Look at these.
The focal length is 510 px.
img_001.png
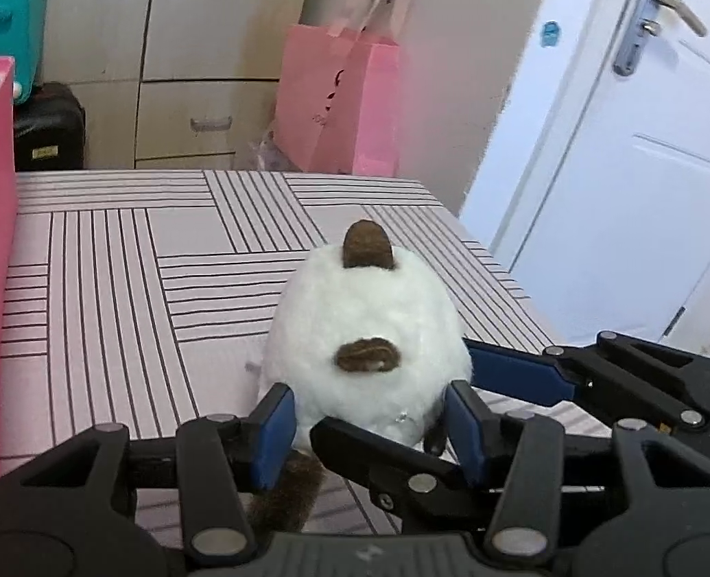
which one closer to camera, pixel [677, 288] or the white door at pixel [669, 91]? The white door at pixel [669, 91].
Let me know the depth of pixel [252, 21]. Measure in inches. 39 inches.
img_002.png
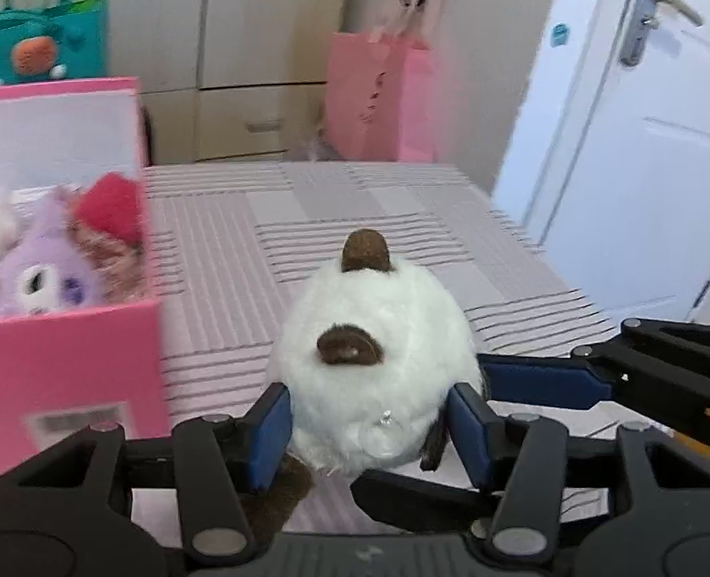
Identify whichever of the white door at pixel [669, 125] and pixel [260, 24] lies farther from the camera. Pixel [260, 24].
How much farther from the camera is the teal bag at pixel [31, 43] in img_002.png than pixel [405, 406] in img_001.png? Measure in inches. 20 inches.
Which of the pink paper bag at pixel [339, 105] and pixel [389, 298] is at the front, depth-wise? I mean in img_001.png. Pixel [389, 298].
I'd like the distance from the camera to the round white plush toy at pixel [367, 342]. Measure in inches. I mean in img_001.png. 6 inches.
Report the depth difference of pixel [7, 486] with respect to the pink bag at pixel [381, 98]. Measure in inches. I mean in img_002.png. -34 inches.
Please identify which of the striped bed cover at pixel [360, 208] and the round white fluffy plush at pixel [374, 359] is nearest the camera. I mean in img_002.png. The round white fluffy plush.
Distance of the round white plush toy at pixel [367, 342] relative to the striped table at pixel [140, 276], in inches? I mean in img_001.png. 8 inches.
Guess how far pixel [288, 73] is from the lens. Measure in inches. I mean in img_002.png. 47 inches.
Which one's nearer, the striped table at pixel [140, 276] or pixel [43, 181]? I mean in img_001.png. The striped table at pixel [140, 276].
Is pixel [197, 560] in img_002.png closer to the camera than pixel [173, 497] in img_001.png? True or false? True.
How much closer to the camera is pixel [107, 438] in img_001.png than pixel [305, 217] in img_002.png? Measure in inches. 15 inches.
